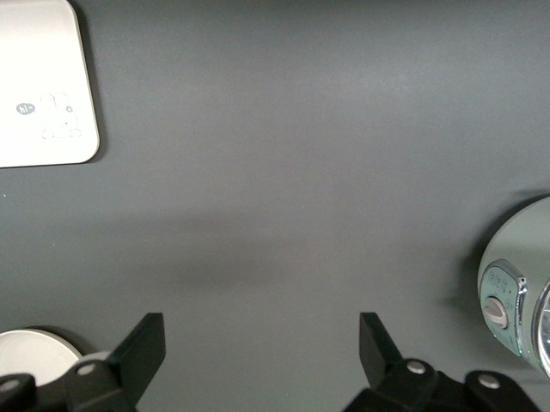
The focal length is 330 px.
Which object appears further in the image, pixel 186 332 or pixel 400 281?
pixel 186 332

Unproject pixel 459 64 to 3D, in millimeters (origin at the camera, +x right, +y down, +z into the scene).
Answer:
(239, -188, 433)

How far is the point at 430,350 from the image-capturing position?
0.537 m

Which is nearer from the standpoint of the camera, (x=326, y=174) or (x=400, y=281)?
(x=326, y=174)

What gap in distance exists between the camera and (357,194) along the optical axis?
1.576 ft

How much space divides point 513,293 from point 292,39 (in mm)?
422

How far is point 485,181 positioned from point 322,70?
277mm

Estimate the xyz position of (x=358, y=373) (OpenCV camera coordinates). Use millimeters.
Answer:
(136, 279, 553)

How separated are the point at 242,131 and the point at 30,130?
1.018 ft

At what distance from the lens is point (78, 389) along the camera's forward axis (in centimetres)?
9.9

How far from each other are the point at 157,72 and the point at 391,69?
31.5cm

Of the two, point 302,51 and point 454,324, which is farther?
point 454,324

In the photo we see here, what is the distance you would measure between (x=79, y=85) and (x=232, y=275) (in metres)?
0.350

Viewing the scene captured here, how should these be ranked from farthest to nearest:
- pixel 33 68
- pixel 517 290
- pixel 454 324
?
pixel 454 324 → pixel 33 68 → pixel 517 290

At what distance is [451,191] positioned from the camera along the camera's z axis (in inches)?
18.65

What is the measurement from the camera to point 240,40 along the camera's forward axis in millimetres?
438

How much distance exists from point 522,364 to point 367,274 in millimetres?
304

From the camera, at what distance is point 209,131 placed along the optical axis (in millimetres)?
468

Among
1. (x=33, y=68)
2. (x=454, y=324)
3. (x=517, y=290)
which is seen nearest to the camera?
(x=517, y=290)

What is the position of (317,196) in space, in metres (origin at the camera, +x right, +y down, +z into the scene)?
(0.058, -0.015, 0.484)

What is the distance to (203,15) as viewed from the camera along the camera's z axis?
1.418ft

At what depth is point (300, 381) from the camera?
0.561m

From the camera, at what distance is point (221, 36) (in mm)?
438
